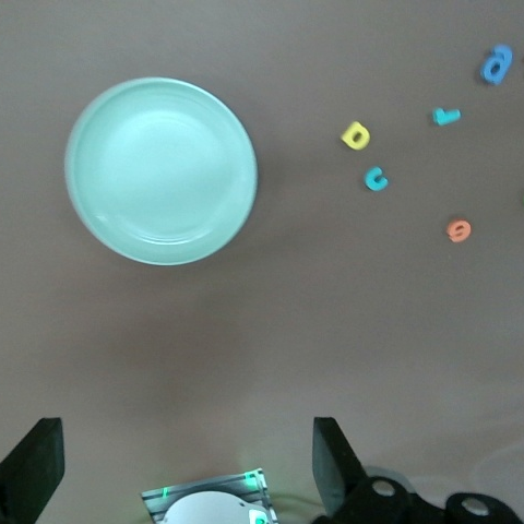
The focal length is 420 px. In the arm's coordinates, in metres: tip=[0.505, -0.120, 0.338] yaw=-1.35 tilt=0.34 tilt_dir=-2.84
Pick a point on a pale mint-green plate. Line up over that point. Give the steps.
Pale mint-green plate: pixel (161, 163)
Going straight down, the gripper lands at: (197, 196)
Gap right in the image ≈ -0.039 m
Gap up in the image ≈ 0.037 m
Image right, in the arm's axes = (cos(yaw), sin(yaw)) = (cos(-1.35), sin(-1.35)) = (0.219, -0.976)
Image up, in the arm's axes = (-sin(yaw), cos(yaw)) = (0.976, 0.219)
Move = gap right * image right + gap up * image up = -0.039 * (0.219, -0.976) + 0.037 * (0.976, 0.219) = (0.028, 0.046) m
Goal = tip + move = (0.505, -0.120) + (0.028, 0.046) = (0.533, -0.074) m
Length of the move = sqrt(0.028^2 + 0.046^2) = 0.054 m
Lined up already (within 0.02 m)? 0.054 >= 0.02, so no
